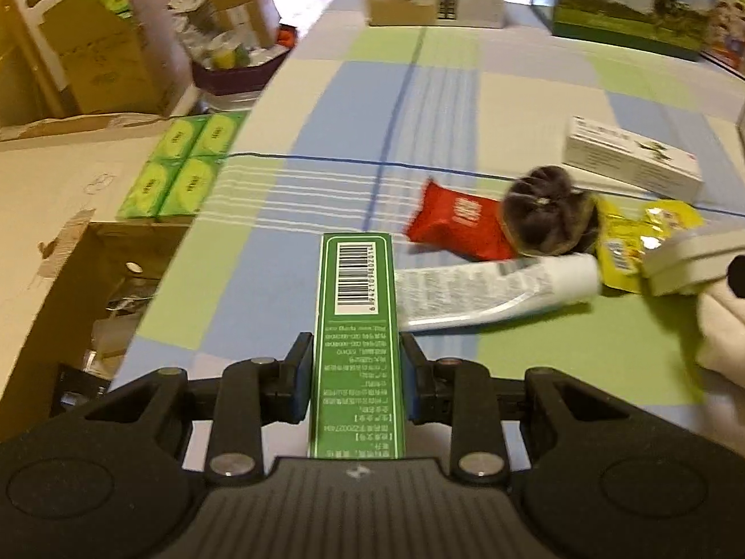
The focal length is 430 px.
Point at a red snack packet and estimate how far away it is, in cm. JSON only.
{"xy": [456, 222], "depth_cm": 24.7}
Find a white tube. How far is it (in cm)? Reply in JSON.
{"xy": [469, 294], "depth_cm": 22.6}
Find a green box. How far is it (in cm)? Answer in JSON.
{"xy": [358, 405], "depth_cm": 12.9}
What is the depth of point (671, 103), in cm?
38.3
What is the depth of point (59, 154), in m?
0.873
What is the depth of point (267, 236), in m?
0.277
